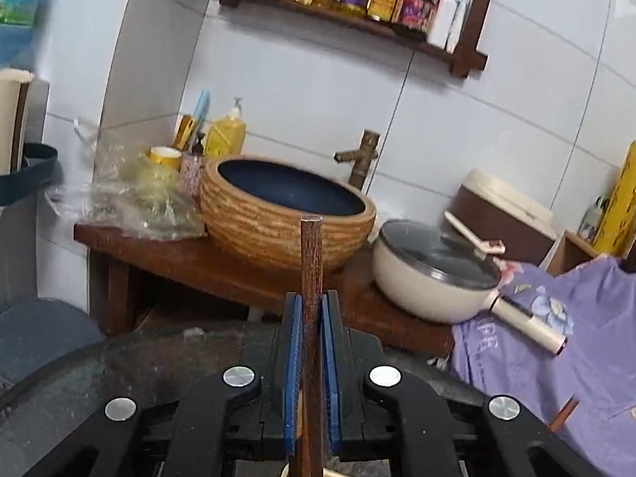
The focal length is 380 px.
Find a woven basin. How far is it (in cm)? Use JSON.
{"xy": [253, 202], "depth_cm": 66.8}
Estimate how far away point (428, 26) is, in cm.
85.7
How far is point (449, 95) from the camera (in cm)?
100.1
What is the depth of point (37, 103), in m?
0.633
